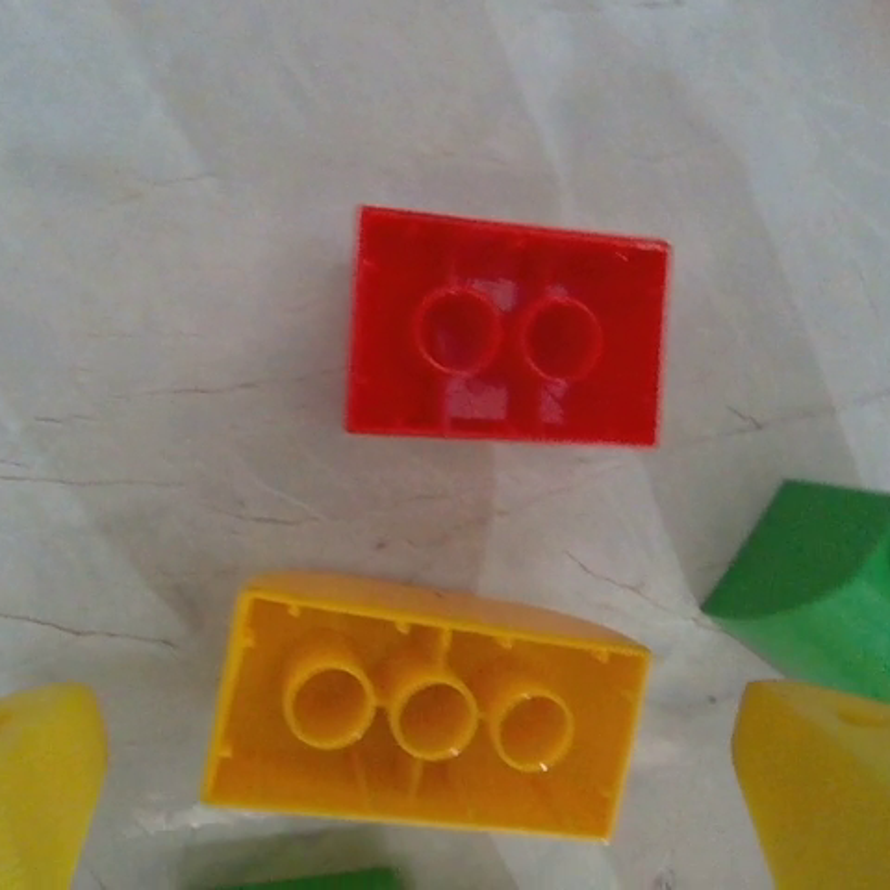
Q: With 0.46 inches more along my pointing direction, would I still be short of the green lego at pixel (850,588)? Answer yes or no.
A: Yes
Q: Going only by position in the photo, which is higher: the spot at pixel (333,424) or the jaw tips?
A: The spot at pixel (333,424)
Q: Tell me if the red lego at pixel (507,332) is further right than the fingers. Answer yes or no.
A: Yes
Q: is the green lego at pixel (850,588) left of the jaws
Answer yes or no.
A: No
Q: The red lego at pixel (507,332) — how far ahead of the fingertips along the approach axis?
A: 1.5 inches
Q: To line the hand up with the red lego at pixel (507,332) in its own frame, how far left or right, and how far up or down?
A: 0.5 inches to the right / 1.6 inches up
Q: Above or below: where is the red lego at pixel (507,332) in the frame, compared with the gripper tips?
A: Above
